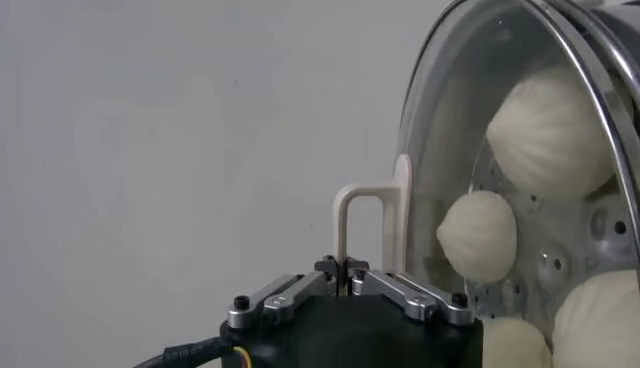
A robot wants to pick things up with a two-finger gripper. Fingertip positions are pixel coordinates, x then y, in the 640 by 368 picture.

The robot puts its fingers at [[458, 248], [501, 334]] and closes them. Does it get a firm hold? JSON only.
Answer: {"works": false, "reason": "misses"}

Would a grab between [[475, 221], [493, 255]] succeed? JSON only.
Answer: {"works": false, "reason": "too_narrow"}

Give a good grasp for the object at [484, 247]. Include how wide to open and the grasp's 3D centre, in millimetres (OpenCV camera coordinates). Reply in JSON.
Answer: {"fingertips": [[469, 189], [509, 283]], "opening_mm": 90, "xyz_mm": [136, 37, 272]}

